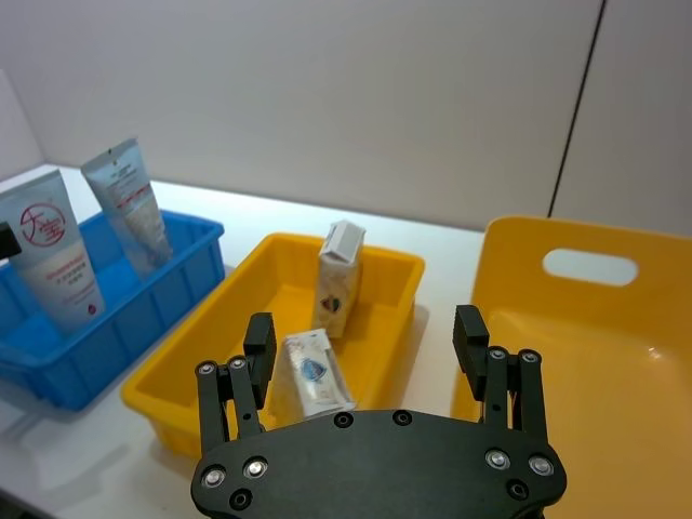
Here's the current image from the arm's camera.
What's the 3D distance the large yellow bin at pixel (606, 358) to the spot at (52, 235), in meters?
I'd say 0.526 m.
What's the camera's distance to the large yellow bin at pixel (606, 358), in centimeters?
It's about 41.3 cm away.
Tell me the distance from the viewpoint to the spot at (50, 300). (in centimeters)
Roughly 38.4 cm.
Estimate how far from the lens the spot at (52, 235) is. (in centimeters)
Its depth is about 36.6 cm.
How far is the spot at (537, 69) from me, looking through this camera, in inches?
That's 18.1 in.
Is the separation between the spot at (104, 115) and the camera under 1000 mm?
yes
